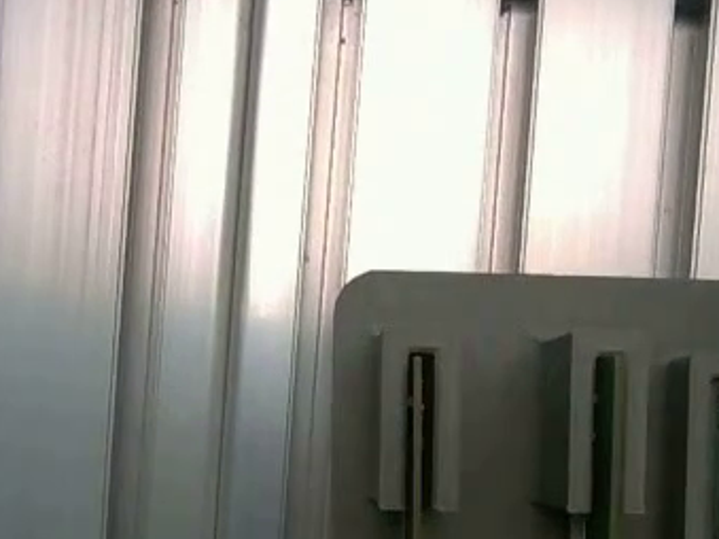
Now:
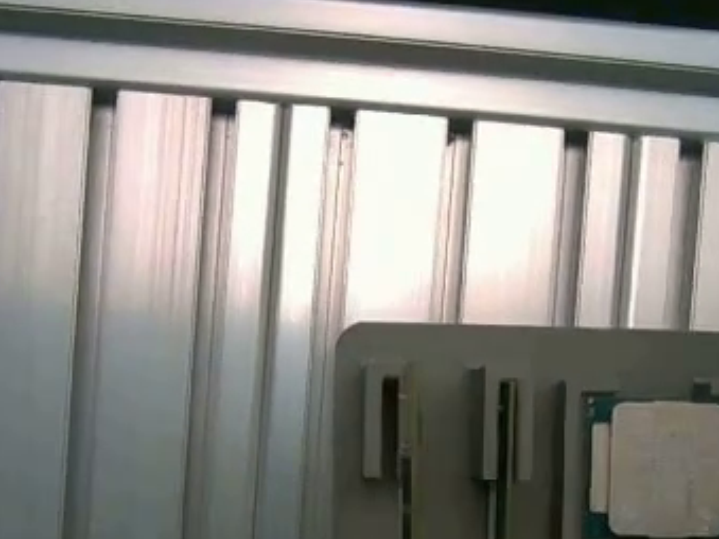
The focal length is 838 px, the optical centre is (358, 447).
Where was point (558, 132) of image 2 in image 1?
out of view
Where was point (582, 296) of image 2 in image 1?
[702, 234]
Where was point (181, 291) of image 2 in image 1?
[103, 226]
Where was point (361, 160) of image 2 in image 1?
[371, 32]
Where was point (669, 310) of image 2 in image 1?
out of view
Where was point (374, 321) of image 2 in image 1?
[393, 270]
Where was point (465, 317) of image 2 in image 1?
[529, 265]
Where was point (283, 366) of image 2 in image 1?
[255, 332]
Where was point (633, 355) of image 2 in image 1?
out of view
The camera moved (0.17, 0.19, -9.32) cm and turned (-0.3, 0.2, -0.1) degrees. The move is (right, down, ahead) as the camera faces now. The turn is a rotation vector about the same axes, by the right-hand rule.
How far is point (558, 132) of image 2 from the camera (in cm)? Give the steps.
Match in image 1: out of view, so can't triangulate
Depth ~ 27.9 cm
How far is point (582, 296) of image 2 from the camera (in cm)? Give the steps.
Match in image 1: (702, 234)
Lens distortion: small
Corrected for the turn = (702, 234) rotated by (0.3, -0.2, 0.1) degrees = (699, 230)
Parallax in x = 699 - 582 = 117 px
Pixels from centre = 699 - 358 = 341 px
Depth = (focal length * move right - pixels from centre * move ahead) / parallax = (838 * 0.17 - 341 * (-9.32)) / 117 = (142.46 - (-3178.12)) / 117 = 3320.58 / 117 = 28.4 cm
